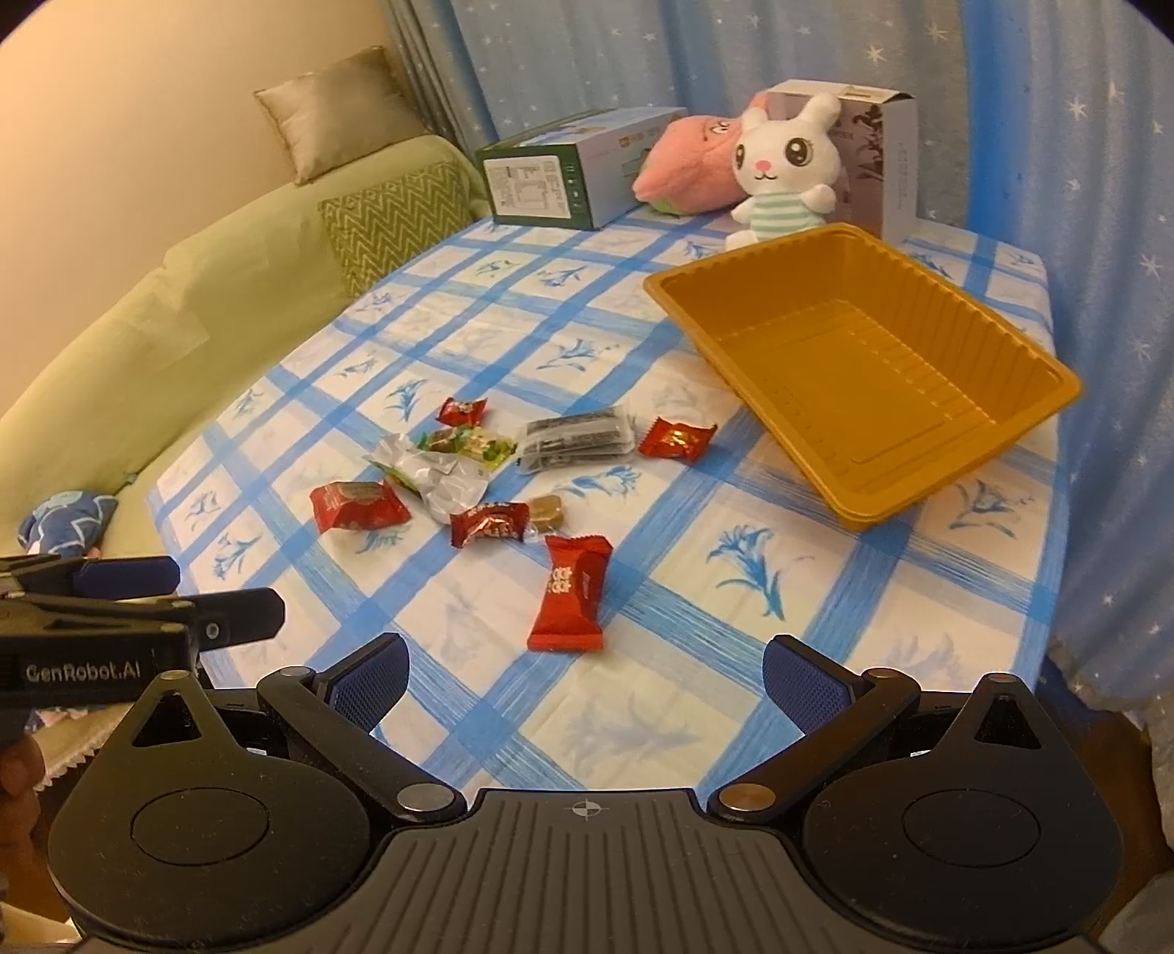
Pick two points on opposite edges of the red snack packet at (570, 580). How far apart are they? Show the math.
Physical span ≈ 6.1 cm
Endpoints: (564, 650), (575, 538)
Span in pixels = √((575 − 564)² + (650 − 538)²) = 113 px
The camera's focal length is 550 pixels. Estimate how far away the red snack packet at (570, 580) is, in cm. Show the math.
Distance from the camera = focal length × physical span ÷ span in pixels = 550 × 6.1 ÷ 113 = 29.7 cm
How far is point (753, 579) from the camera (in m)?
0.296
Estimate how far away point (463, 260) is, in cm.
68.4
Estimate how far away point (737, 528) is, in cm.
32.1
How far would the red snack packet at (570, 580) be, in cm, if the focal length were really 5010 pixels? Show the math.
Distance from the camera = focal length × physical span ÷ span in pixels = 5010 × 6.1 ÷ 113 = 270.5 cm
